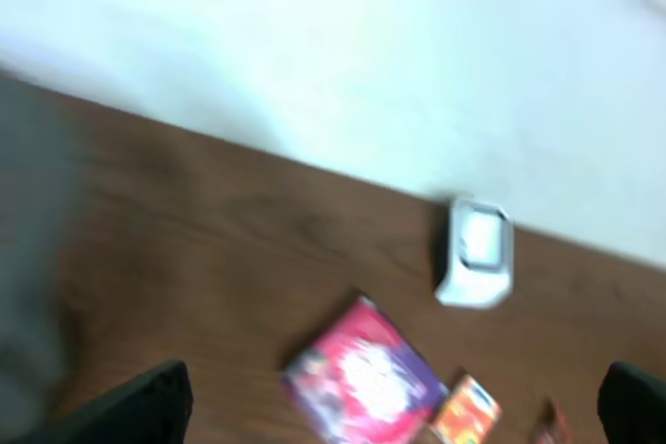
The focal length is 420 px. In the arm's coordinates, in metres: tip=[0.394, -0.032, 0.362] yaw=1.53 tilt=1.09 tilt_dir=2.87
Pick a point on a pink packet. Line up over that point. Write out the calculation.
Pink packet: pixel (362, 399)
Where the gripper would land: below the image
Offset right in the image ≈ 0.107 m
Offset up in the image ≈ 0.067 m
Image right, in the arm's axes = (cos(yaw), sin(yaw)) = (cos(1.53), sin(1.53)) = (0.041, 0.999)
Image up, in the arm's axes = (-sin(yaw), cos(yaw)) = (-0.999, 0.041)
Move = offset right × image right + offset up × image up = 0.107 × (0.041, 0.999) + 0.067 × (-0.999, 0.041) = (-0.063, 0.110) m
Target = tip + move = (0.394, -0.032) + (-0.063, 0.110) = (0.331, 0.078) m
Distance to move = √((-0.063)² + 0.110²) = 0.127 m
Lined up already (within 0.02 m)? 0.127 ≥ 0.02, so no
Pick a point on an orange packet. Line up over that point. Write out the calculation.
Orange packet: pixel (465, 414)
Where the gripper would land: below the image
Offset right in the image ≈ 0.241 m
Offset up in the image ≈ 0.070 m
Image right, in the arm's axes = (cos(yaw), sin(yaw)) = (cos(1.53), sin(1.53)) = (0.041, 0.999)
Image up, in the arm's axes = (-sin(yaw), cos(yaw)) = (-0.999, 0.041)
Move = offset right × image right + offset up × image up = 0.241 × (0.041, 0.999) + 0.070 × (-0.999, 0.041) = (-0.060, 0.244) m
Target = tip + move = (0.394, -0.032) + (-0.060, 0.244) = (0.334, 0.212) m
Distance to move = √((-0.060)² + 0.244²) = 0.251 m
Lined up already (within 0.02 m)? 0.251 ≥ 0.02, so no
